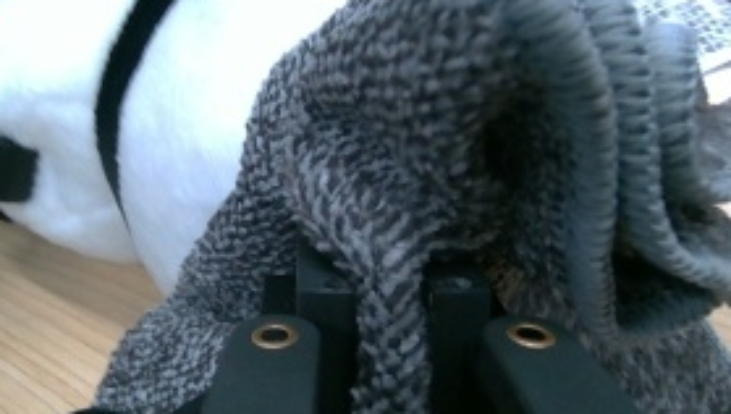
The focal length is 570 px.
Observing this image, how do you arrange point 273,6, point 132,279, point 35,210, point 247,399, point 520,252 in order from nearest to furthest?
point 247,399, point 520,252, point 273,6, point 35,210, point 132,279

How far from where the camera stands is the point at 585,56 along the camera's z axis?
0.206 ft

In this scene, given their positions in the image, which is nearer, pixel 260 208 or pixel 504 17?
pixel 504 17

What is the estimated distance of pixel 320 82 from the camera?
80 mm

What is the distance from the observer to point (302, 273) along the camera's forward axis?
0.079 meters

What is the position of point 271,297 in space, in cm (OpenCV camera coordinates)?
(-1.5, 1.4, 8.9)

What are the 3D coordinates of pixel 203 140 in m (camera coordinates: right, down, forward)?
(-0.035, -0.014, 0.119)

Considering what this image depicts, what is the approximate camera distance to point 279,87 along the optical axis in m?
0.086

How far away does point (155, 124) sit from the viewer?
138 millimetres

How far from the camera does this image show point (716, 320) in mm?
190

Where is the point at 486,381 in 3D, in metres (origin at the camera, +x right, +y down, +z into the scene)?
(0.015, 0.021, 0.071)

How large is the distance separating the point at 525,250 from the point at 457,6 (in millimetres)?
36

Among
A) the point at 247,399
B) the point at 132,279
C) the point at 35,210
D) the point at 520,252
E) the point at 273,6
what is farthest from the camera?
the point at 132,279

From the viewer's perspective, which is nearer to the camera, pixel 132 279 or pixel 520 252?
pixel 520 252

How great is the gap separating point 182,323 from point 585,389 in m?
0.064

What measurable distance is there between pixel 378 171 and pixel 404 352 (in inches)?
0.97

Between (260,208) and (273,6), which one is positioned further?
(273,6)

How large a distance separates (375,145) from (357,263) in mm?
17

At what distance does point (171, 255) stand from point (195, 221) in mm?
20

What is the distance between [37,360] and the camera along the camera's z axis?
0.205 m

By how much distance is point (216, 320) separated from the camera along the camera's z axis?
0.318 ft

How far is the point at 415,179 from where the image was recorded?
0.079m
